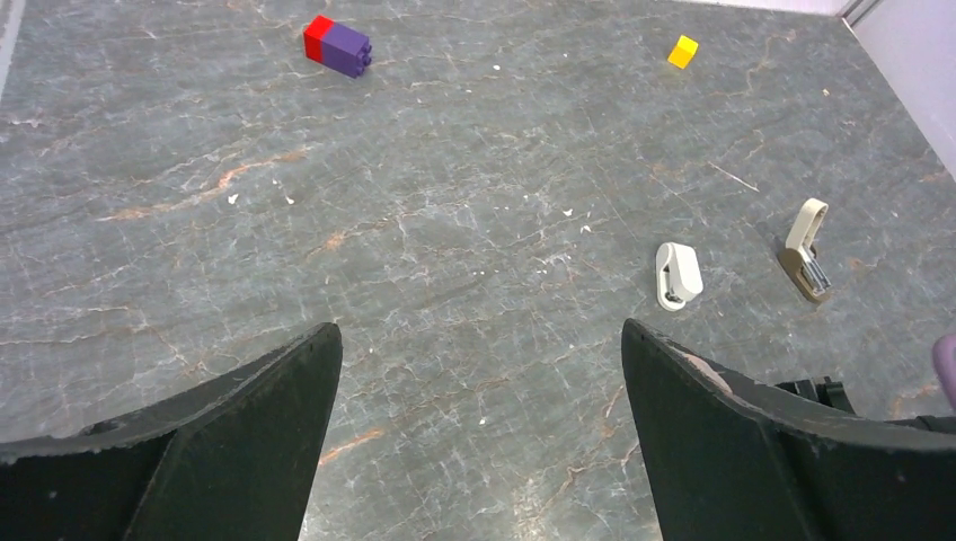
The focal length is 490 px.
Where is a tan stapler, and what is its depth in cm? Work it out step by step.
Location: (798, 256)
Endpoints: (802, 207), (805, 297)
Size in the image = √((805 − 802)² + (297 − 207)²) = 90 px
Physical size ≈ 9.8 cm
Depth = focal length × physical size / size in the image = 490 × 9.8 / 90 = 53.4 cm
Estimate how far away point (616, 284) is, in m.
0.473
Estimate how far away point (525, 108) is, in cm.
54.7
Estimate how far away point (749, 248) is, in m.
0.532
